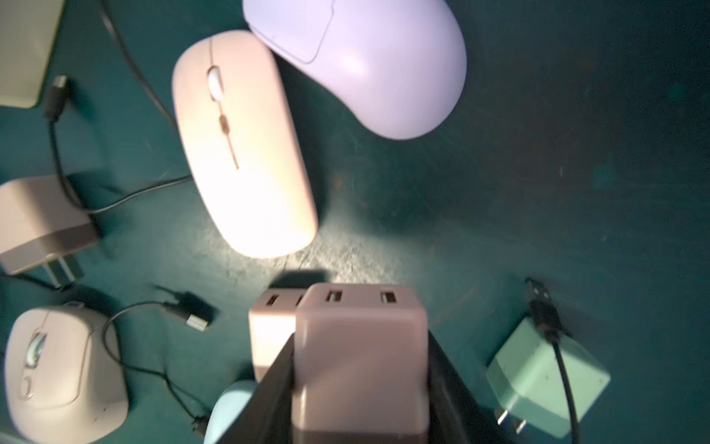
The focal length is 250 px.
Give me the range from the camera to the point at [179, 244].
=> 16.0 centimeters.
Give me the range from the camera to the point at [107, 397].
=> 17.6 centimeters.
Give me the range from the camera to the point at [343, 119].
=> 13.5 centimeters.
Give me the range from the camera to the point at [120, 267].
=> 16.7 centimeters.
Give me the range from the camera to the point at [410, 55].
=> 10.3 centimeters.
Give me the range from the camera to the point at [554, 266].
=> 14.4 centimeters.
